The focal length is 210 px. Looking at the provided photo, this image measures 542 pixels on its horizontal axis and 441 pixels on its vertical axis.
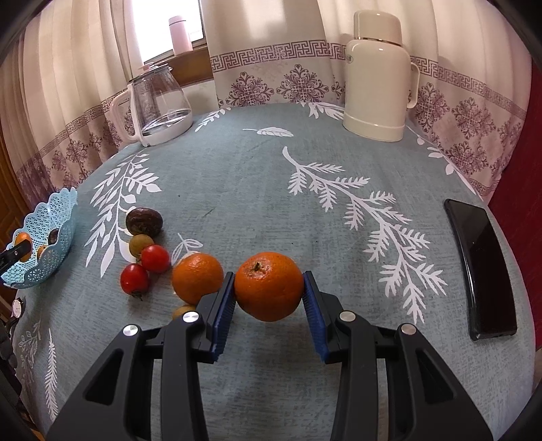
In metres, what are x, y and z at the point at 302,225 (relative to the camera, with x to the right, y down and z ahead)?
(0.031, 0.002, 0.191)

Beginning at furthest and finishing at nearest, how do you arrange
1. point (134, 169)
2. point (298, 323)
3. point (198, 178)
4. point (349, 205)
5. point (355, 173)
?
point (134, 169), point (198, 178), point (355, 173), point (349, 205), point (298, 323)

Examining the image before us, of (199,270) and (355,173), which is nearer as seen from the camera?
(199,270)

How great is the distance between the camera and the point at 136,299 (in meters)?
0.152

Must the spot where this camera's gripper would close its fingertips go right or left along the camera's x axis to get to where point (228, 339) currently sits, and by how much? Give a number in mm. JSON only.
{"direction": "left", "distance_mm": 29}

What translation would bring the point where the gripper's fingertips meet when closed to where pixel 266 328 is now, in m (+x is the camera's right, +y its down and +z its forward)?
(-0.003, 0.035, 0.001)

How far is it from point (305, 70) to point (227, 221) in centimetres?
49.7

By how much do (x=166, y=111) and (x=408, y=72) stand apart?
0.543 m

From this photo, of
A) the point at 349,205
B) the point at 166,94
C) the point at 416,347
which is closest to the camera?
the point at 416,347

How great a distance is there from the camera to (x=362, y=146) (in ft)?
0.954

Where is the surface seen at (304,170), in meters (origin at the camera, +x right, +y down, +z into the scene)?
(0.044, -0.066, 0.252)

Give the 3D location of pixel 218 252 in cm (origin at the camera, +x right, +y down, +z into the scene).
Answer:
(-4.5, 2.6, 18.1)

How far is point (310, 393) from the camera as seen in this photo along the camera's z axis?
9.3 cm

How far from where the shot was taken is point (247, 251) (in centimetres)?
17.9

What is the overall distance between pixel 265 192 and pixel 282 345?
0.160 meters

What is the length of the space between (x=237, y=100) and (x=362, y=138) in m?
0.390

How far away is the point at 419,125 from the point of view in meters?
0.435

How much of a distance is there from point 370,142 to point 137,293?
1.237 ft

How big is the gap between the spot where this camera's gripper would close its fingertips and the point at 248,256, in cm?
5.0

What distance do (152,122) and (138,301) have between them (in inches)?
18.50

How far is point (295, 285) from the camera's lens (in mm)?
104

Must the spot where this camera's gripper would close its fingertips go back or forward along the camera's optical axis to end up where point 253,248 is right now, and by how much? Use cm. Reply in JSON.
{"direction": "forward", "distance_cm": 5.0}

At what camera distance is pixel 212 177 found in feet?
0.879

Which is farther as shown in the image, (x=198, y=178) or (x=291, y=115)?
(x=291, y=115)

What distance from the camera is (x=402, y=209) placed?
190 millimetres

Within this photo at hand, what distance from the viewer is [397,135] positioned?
30.3 cm

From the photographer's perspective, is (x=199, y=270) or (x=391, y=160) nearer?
(x=199, y=270)
